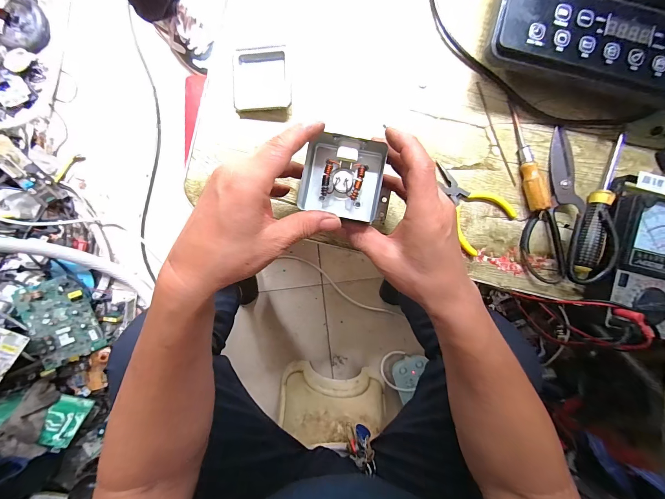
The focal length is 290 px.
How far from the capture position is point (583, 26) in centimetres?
30.9

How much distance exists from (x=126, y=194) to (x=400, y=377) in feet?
3.108

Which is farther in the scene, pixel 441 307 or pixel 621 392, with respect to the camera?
pixel 621 392

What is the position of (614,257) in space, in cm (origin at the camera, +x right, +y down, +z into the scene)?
(33.9, 1.0, 35.2)

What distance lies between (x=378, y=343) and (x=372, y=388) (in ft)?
0.410

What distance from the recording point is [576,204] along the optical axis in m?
0.364

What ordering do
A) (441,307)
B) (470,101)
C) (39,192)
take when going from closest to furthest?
(441,307), (470,101), (39,192)

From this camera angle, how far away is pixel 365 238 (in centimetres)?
27.1

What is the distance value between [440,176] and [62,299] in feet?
3.077

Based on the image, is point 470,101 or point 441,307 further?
point 470,101

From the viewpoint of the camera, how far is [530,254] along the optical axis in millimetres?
387

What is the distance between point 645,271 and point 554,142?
0.189m

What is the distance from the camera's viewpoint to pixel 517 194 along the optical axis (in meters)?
0.380

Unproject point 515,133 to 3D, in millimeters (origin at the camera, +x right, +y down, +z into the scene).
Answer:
(236, -149, 377)

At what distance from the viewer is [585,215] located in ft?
1.223

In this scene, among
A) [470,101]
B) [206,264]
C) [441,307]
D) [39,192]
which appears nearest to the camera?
[206,264]

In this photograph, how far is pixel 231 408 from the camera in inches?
16.30

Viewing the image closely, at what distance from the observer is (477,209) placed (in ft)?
1.247

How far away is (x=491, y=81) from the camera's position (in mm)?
371

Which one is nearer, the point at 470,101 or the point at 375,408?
the point at 470,101

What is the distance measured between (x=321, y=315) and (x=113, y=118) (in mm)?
802

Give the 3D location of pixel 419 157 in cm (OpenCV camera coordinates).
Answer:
(6.9, -7.3, 23.2)

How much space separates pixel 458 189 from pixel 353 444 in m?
0.463
